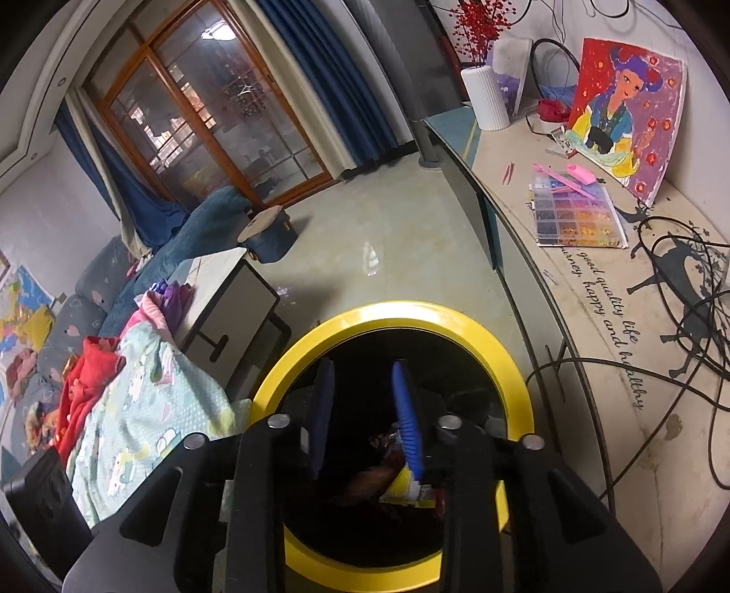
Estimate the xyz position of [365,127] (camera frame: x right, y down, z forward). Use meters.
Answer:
(0.019, -1.146, 1.623)

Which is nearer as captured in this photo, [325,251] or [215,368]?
[215,368]

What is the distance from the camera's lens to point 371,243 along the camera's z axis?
1.336 m

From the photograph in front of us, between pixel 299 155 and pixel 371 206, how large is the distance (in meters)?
1.033

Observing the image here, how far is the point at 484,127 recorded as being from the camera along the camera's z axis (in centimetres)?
65.2

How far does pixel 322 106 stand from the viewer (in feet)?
4.922

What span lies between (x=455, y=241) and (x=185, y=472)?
3.776 feet

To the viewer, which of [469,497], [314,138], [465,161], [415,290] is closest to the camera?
[469,497]

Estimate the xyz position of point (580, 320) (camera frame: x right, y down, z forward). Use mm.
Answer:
(247, 24, 247)

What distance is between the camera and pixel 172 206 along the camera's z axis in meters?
2.103

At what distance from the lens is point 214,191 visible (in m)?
2.308

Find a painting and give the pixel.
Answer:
(625, 110)

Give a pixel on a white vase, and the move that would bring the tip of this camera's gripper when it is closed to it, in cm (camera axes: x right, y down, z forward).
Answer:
(486,98), offset (34.4, -59.6, 44.6)

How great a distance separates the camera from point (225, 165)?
2.066 meters

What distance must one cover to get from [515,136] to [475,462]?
786mm

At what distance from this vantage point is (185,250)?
152.9cm

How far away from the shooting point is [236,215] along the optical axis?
2.094 m

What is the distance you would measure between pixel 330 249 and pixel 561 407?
132.0cm

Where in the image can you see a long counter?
[593, 292]

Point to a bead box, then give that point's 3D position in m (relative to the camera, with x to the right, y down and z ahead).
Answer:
[575, 219], at (0.304, -0.114, 0.303)

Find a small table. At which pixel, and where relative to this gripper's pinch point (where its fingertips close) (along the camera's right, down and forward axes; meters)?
[228,301], offset (-0.451, -0.029, 0.738)

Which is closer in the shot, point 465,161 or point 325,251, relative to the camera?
point 465,161
